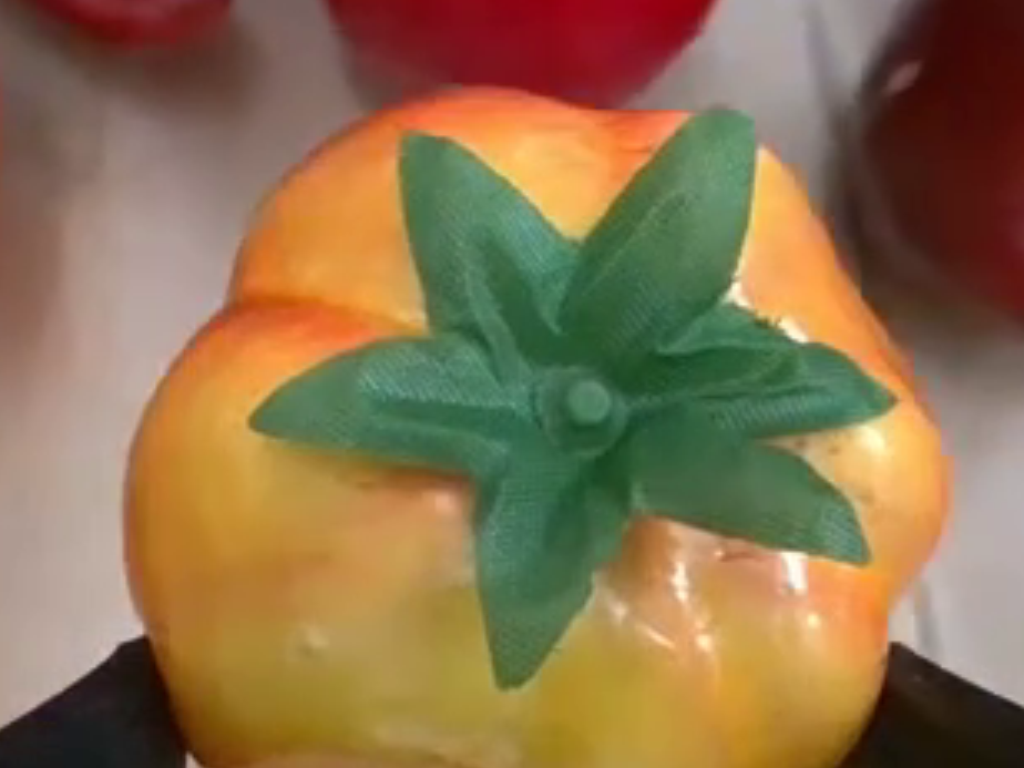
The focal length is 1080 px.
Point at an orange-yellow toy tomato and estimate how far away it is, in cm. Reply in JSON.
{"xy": [536, 487], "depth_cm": 8.0}
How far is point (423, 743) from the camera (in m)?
0.082
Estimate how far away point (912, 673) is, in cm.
9.4
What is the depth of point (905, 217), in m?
0.163
